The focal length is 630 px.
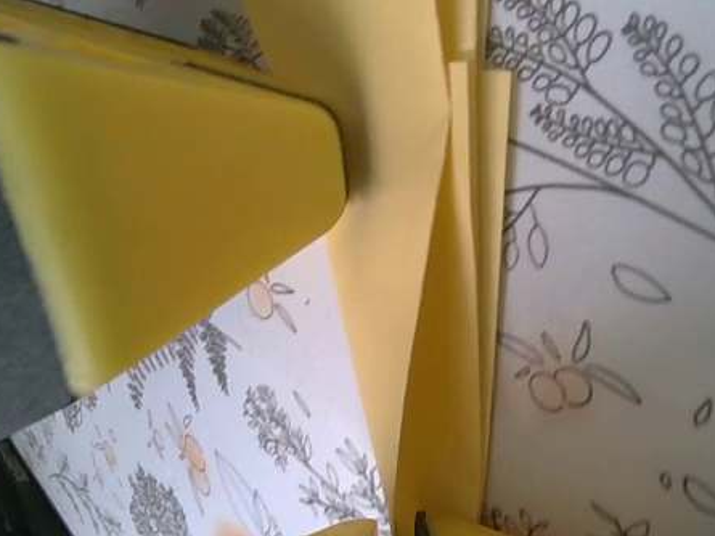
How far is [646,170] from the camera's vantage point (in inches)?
2.37

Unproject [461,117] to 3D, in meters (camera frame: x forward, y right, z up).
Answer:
(0.072, 0.012, 0.017)

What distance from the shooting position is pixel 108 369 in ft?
0.217

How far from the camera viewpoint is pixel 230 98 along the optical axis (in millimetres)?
70

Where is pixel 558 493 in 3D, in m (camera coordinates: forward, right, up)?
(0.077, 0.026, -0.029)

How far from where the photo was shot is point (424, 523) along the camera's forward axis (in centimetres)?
8.2

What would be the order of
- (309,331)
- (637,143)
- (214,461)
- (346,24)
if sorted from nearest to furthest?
(637,143), (346,24), (309,331), (214,461)

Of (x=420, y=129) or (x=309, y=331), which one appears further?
(x=309, y=331)

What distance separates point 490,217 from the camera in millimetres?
74

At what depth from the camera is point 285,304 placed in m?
0.115

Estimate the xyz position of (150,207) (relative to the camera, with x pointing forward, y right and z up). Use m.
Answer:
(0.065, -0.021, 0.006)

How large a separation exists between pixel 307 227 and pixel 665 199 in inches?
1.62

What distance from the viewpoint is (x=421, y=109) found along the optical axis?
7.6 centimetres

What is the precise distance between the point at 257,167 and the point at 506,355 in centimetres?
3.8

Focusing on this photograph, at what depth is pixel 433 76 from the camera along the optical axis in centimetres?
7.3

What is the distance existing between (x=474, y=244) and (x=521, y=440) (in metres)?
0.027

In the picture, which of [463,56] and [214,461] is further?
[214,461]

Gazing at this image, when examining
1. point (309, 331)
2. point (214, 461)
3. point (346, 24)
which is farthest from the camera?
point (214, 461)

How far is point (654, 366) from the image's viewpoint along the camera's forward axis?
64mm

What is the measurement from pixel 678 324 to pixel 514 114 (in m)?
0.029

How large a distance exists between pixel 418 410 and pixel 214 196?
0.041 m

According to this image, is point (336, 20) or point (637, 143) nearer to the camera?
point (637, 143)
